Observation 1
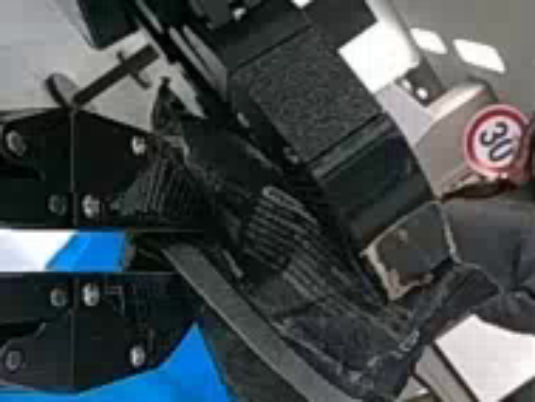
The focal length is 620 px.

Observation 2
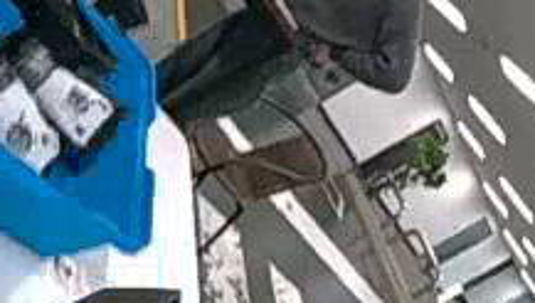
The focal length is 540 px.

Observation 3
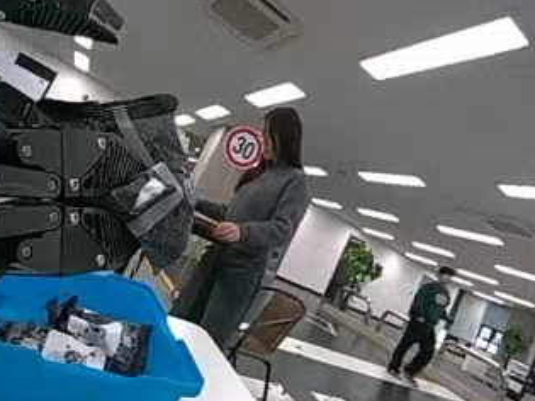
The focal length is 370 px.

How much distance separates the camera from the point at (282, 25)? Somewhere near 3.07 metres.
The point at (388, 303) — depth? 6.35 metres.
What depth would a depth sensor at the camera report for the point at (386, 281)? About 6.44 metres.
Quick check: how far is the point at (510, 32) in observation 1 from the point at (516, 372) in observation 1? Best guess: 4.18 metres.
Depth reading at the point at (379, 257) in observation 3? 6.54 metres from the camera.
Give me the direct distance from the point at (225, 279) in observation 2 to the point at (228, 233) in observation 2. Just about 0.41 metres.
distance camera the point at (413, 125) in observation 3 That's 3.69 metres.
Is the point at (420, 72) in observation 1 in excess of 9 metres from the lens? no
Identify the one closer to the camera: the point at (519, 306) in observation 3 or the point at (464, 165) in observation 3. I'd say the point at (464, 165) in observation 3.
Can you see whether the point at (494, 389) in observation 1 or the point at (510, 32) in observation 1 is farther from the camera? My answer is the point at (494, 389) in observation 1.
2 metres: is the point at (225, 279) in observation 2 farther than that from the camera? yes
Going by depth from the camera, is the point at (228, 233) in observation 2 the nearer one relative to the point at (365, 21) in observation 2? no
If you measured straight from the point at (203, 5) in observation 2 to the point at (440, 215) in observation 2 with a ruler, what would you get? About 4.59 metres apart.
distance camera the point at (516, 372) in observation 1 6.80 metres from the camera.
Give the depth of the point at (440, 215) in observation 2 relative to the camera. It's about 7.66 metres away.
